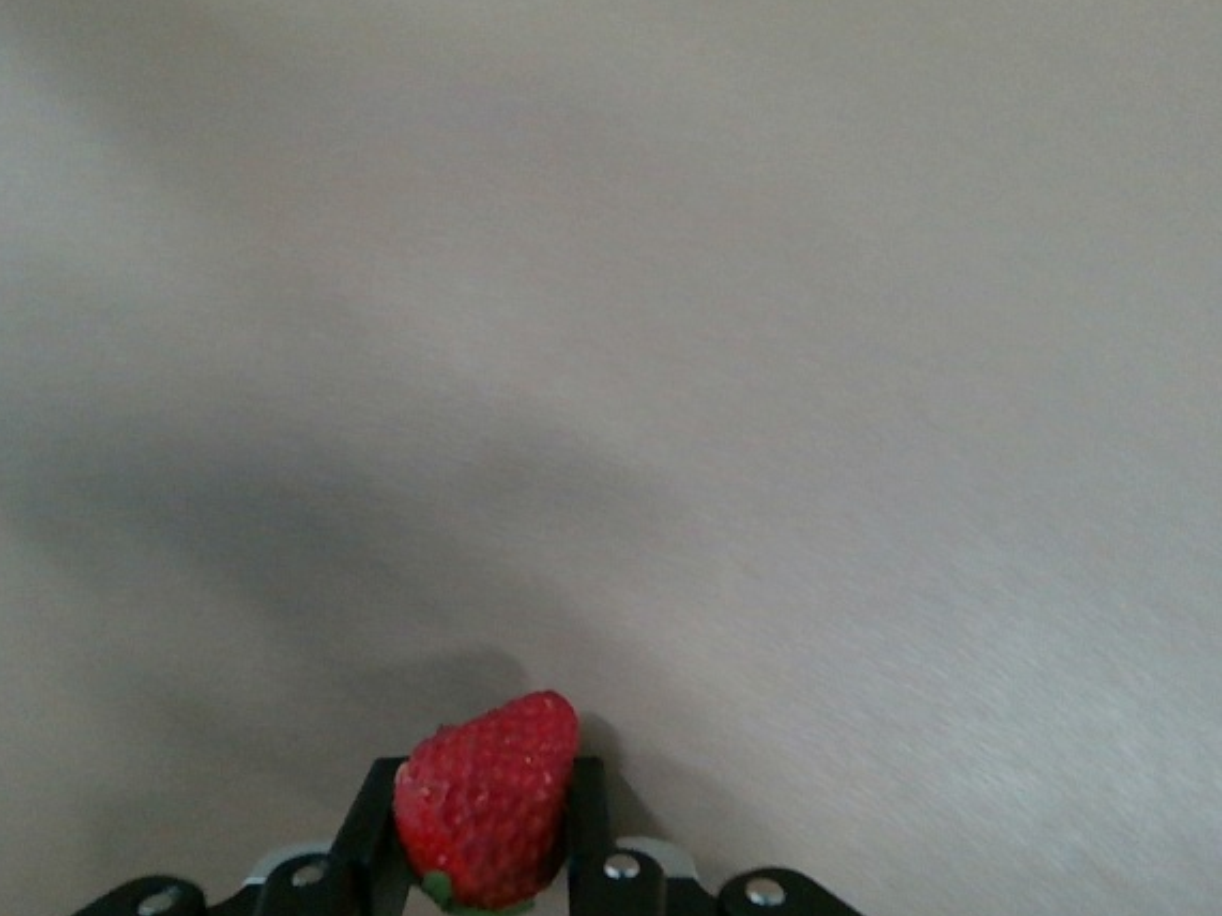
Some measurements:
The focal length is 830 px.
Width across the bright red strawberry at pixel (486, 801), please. Approximately 2.8 cm.
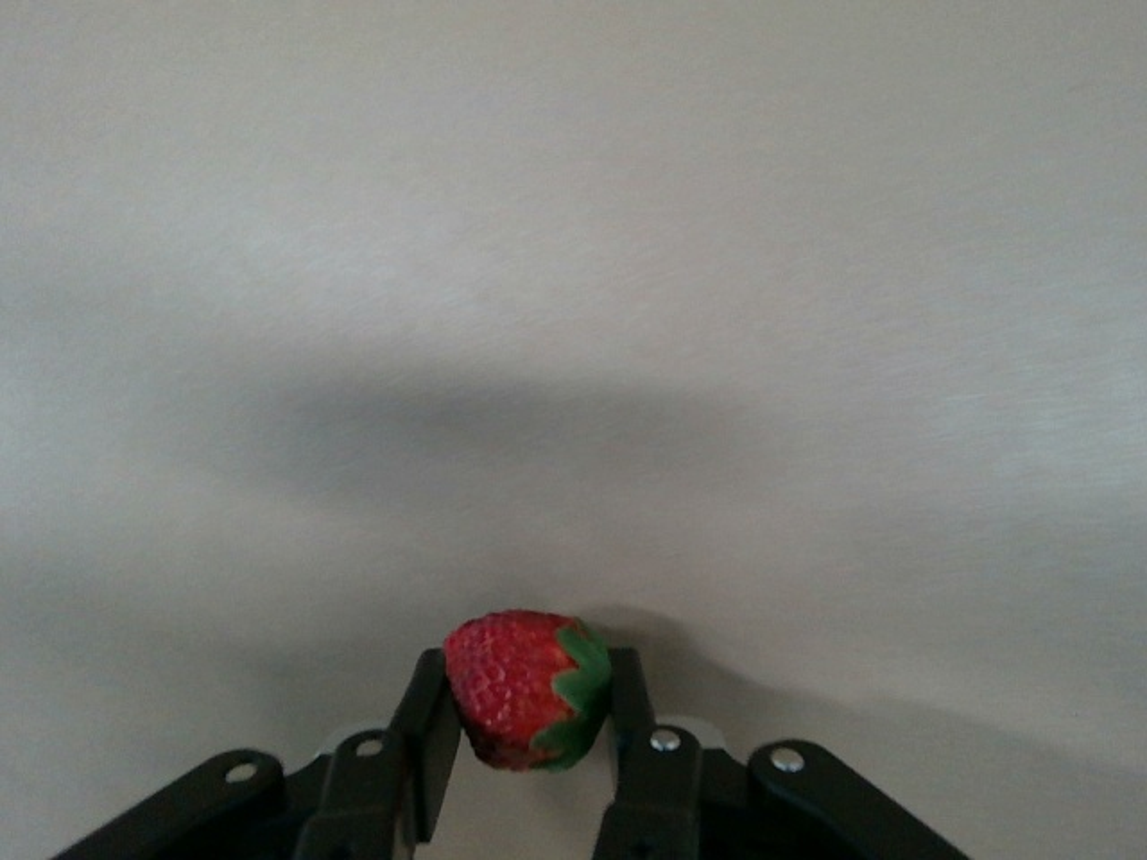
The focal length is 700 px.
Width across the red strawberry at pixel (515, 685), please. Approximately 3.2 cm.
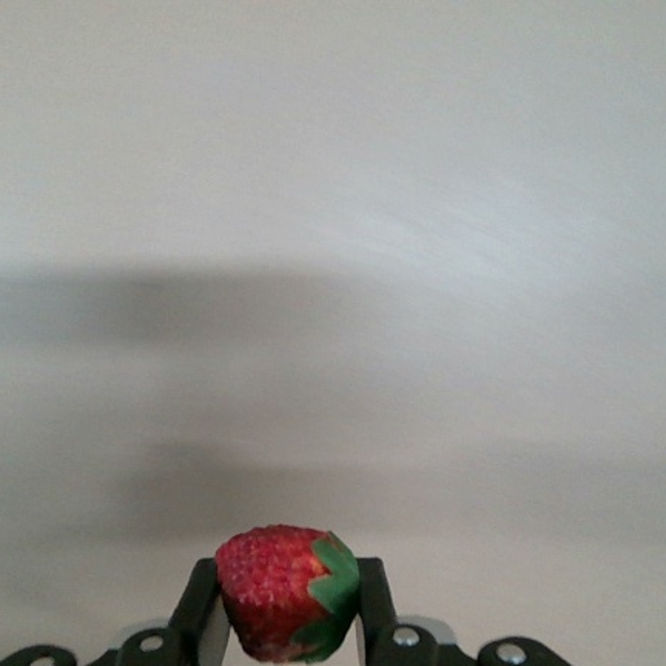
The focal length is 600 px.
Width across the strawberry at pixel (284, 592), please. Approximately 3.2 cm.
